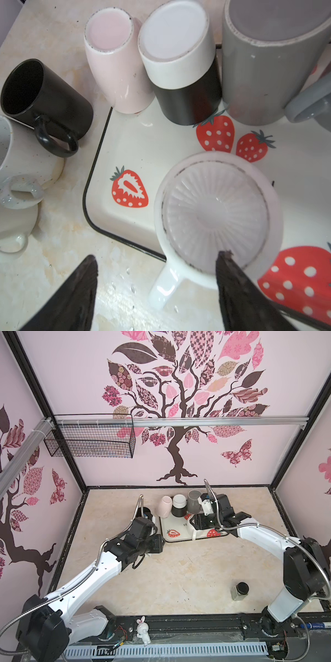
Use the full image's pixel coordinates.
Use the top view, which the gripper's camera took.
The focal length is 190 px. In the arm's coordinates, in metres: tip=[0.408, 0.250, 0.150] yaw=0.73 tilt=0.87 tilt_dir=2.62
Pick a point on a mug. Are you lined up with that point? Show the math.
Mug: pixel (216, 218)
Spot straight below the gripper: (174, 252)
Offset right in the image ≈ 0.030 m
Offset up in the image ≈ 0.021 m
Image right, in the arm's axes = (cos(yaw), sin(yaw)) = (cos(0.73), sin(0.73)) = (0.745, 0.667)
Image up, in the arm's axes = (-sin(yaw), cos(yaw)) = (-0.667, 0.745)
Move = offset right × image right + offset up × image up = 0.030 × (0.745, 0.667) + 0.021 × (-0.667, 0.745) = (0.008, 0.036) m
Goal = tip + move = (0.408, 0.250) + (0.008, 0.036) = (0.416, 0.286) m
Distance to move = √(0.008² + 0.036²) = 0.037 m
Lined up (within 0.02 m)? 0.037 ≥ 0.02, so no
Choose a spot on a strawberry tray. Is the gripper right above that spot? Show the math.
Strawberry tray: pixel (141, 144)
Spot straight below the gripper: (174, 252)
Offset right in the image ≈ -0.066 m
Offset up in the image ≈ 0.123 m
Image right, in the arm's axes = (cos(yaw), sin(yaw)) = (cos(0.73), sin(0.73)) = (0.745, 0.667)
Image up, in the arm's axes = (-sin(yaw), cos(yaw)) = (-0.667, 0.745)
Move = offset right × image right + offset up × image up = -0.066 × (0.745, 0.667) + 0.123 × (-0.667, 0.745) = (-0.131, 0.048) m
Goal = tip + move = (0.408, 0.250) + (-0.131, 0.048) = (0.277, 0.298) m
Distance to move = √((-0.131)² + 0.048²) = 0.140 m
Lined up (within 0.02 m)? 0.140 ≥ 0.02, so no
